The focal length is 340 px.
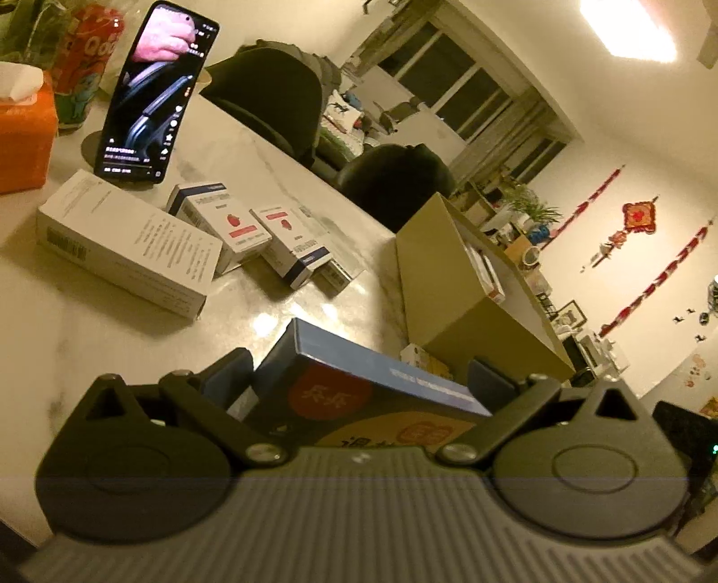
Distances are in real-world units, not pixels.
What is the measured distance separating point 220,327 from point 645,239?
9.956ft

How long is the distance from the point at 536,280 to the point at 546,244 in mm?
476

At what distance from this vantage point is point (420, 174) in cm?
103.1

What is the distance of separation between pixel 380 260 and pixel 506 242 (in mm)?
3372

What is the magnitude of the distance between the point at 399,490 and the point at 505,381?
66 millimetres

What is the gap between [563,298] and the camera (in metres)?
2.594

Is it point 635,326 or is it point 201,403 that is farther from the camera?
point 635,326

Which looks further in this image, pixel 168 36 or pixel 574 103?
pixel 574 103

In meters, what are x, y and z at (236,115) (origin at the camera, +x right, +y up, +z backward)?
(-0.404, 0.527, -0.937)

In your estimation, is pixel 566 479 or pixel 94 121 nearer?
pixel 566 479

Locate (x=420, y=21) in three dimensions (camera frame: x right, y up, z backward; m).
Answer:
(0.766, 3.376, -3.404)

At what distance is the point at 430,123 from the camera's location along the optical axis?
14.226 ft

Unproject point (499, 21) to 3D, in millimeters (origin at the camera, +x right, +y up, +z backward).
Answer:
(1532, 2857, -2669)

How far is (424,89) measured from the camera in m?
4.088

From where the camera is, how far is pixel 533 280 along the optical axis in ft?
9.976

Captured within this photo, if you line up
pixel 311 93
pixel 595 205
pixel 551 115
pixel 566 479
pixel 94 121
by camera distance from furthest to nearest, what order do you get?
pixel 551 115, pixel 595 205, pixel 311 93, pixel 94 121, pixel 566 479

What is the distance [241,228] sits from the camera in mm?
276

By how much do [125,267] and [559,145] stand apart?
4923 millimetres

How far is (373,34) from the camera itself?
135.66 inches

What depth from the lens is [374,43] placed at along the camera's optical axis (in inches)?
140.71

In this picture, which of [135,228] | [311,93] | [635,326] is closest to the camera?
[135,228]

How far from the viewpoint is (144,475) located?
0.150 feet

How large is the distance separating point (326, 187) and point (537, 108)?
4.797 metres
